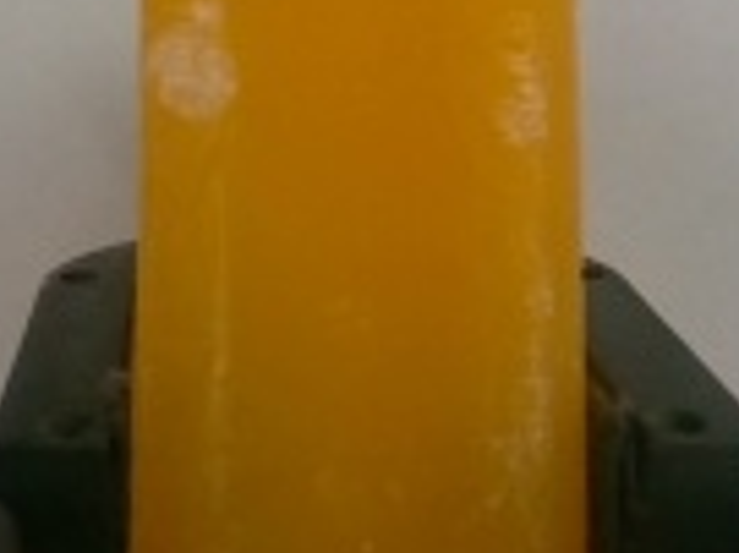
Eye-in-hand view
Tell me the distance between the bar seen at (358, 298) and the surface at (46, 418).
2.2 cm
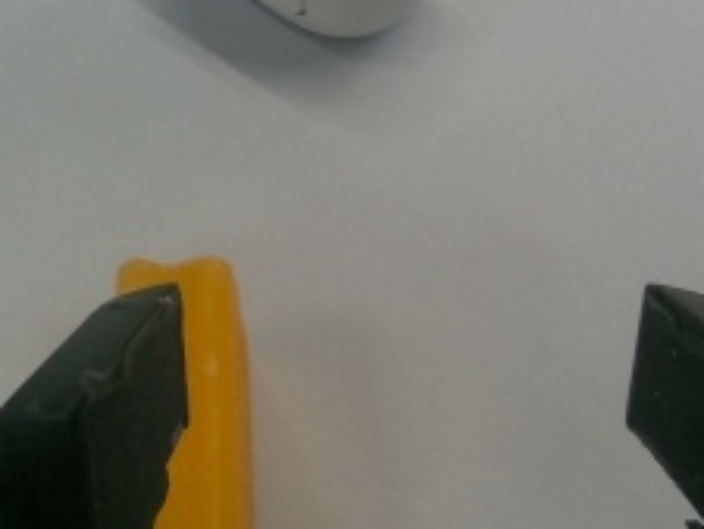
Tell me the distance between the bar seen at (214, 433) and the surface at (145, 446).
7.9 cm
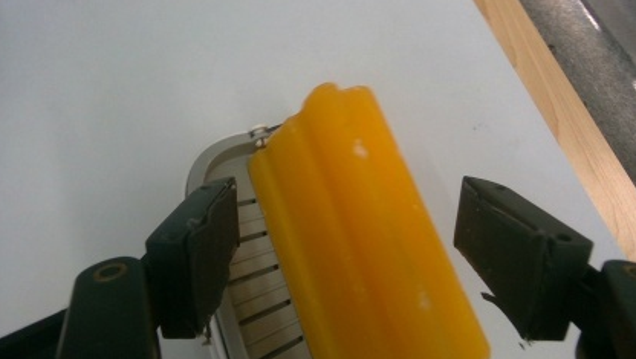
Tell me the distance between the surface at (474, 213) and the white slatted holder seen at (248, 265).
9.3 cm
